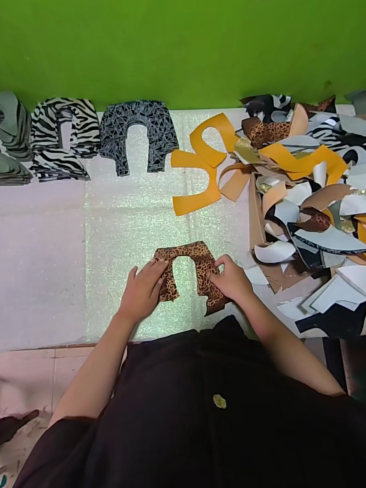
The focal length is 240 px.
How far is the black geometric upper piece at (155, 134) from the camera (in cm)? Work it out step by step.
Endpoints: (100, 140), (177, 140)
Physical size ≈ 19.9 cm
Size in the image = 177 - 100 = 77 px
Distance = focal length * physical size / size in the image = 240 * 19.9 / 77 = 62.0 cm
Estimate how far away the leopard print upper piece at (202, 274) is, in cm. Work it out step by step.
Endpoints: (158, 299), (229, 299)
Physical size ≈ 16.7 cm
Size in the image = 229 - 158 = 71 px
Distance = focal length * physical size / size in the image = 240 * 16.7 / 71 = 56.5 cm
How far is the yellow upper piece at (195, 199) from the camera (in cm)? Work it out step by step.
Endpoints: (181, 150), (181, 216)
Physical size ≈ 16.9 cm
Size in the image = 216 - 150 = 66 px
Distance = focal length * physical size / size in the image = 240 * 16.9 / 66 = 61.5 cm
